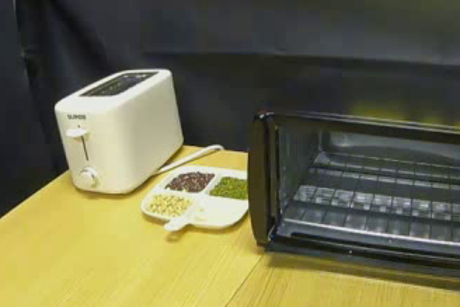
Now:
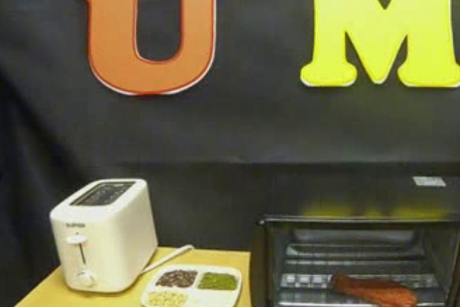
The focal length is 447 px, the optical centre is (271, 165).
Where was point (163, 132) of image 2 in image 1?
[196, 21]
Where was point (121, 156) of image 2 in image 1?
[150, 46]
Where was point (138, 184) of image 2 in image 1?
[159, 74]
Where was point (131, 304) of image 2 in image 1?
[130, 209]
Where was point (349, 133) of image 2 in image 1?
[407, 30]
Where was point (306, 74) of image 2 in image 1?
out of view
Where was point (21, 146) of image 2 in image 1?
[56, 41]
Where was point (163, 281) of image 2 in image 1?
[174, 183]
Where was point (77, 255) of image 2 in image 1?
[80, 150]
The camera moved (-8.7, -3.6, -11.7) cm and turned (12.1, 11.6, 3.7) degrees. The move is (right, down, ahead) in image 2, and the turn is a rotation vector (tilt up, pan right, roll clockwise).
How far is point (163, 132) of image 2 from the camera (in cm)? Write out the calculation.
In image 1: (196, 21)
Lens distortion: too large to triangulate
Depth ≈ 88.8 cm
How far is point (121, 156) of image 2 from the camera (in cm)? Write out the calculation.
In image 1: (150, 46)
Lens distortion: too large to triangulate
Depth ≈ 89.3 cm
